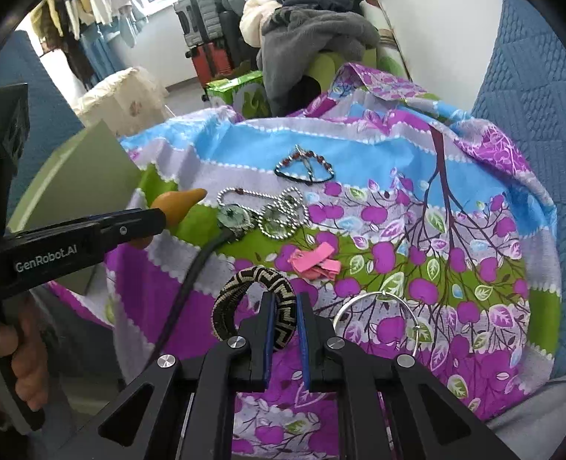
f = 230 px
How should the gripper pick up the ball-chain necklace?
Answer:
Pinch gently and lift slowly to avoid tangling.
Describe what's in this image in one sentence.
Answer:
A black gripper is over a colorful floral cloth with bracelets, a ball-chain necklace, a hoop and a small pink item laid out on it, with luggage and clothes in the background.
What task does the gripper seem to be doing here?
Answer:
It seems to be picking up or sorting jewelry and small accessories on a patterned cloth.
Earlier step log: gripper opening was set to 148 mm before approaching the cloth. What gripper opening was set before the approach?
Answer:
The gripper opening was set to 148 mm.
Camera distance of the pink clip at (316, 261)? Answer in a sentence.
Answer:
In this image, the depth of the pink clip at (316, 261) is roughly 155 mm.
